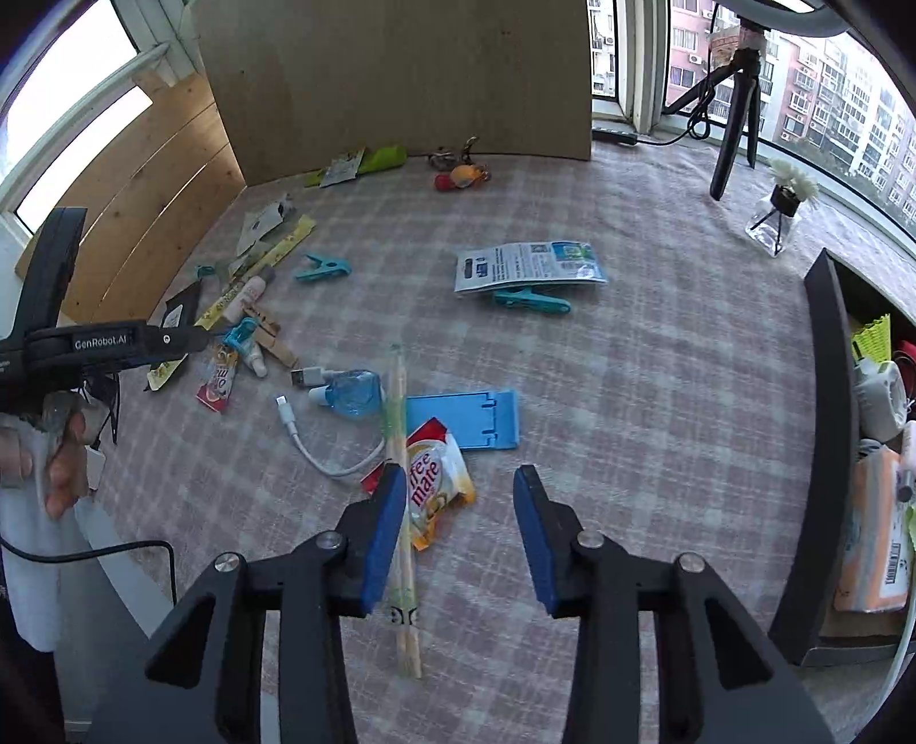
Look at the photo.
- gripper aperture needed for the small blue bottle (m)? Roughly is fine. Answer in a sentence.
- The span of the small blue bottle from edge to edge is 0.03 m.
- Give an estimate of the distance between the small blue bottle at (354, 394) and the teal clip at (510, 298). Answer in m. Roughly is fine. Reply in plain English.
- Straight-line distance, the small blue bottle at (354, 394) to the teal clip at (510, 298): 0.12 m.
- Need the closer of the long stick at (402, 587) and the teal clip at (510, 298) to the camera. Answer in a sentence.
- When the long stick at (402, 587) and the teal clip at (510, 298) are compared by distance to the camera, the closer is the long stick.
